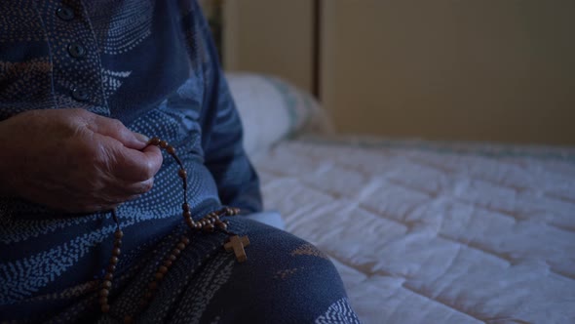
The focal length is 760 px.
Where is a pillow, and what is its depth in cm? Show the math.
Pixel: (274, 110)
Edges: (230, 91), (331, 131)
Apparent span = √((331 − 230)² + (131 − 91)²) = 109 px
Actual span ≈ 25.0 cm
Distance = focal length × actual span ÷ apparent span = 760 × 25.0 ÷ 109 = 174.3 cm
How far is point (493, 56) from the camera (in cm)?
220.1
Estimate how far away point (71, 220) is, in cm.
70.7
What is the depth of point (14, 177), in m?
0.671
